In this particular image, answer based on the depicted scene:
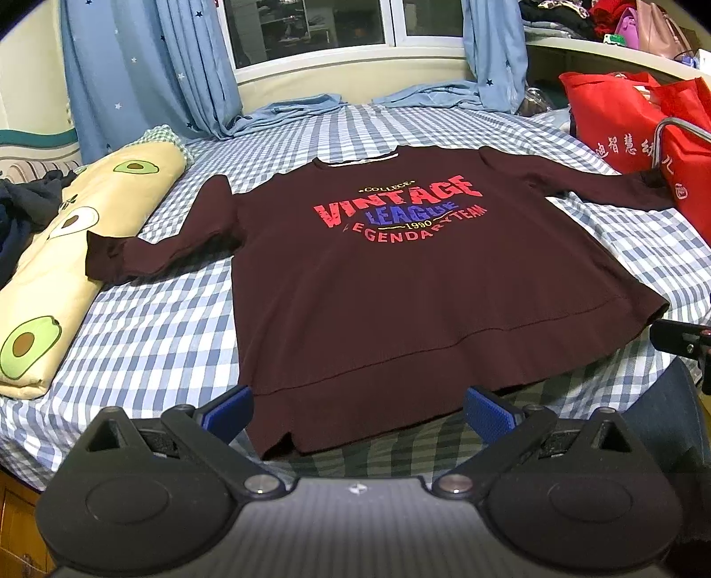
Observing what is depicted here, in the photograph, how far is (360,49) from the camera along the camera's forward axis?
119.6 cm

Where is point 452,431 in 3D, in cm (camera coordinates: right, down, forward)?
(8.9, 11.6, 28.5)

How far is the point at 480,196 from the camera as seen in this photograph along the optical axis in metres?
0.500

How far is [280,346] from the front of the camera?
1.019ft

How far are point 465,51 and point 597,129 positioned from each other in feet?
2.842

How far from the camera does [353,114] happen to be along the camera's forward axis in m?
1.168

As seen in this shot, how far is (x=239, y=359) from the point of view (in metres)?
0.309

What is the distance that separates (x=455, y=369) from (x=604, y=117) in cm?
79.1

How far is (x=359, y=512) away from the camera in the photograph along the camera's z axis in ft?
0.168

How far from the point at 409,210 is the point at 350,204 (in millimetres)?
106

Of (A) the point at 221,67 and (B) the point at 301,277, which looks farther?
(A) the point at 221,67

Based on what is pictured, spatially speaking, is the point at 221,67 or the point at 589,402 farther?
the point at 221,67

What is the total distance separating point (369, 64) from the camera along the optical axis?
1229 mm

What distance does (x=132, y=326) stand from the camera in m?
0.383

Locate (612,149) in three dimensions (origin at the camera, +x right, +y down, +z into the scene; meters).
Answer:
(0.638, -0.396, 0.563)

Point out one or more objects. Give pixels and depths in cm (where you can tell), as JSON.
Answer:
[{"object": "avocado pillow", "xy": [57, 249]}, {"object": "blue-white checked bed", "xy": [169, 320], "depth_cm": 38.1}]

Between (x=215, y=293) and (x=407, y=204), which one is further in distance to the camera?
(x=407, y=204)

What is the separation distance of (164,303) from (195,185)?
54.5cm
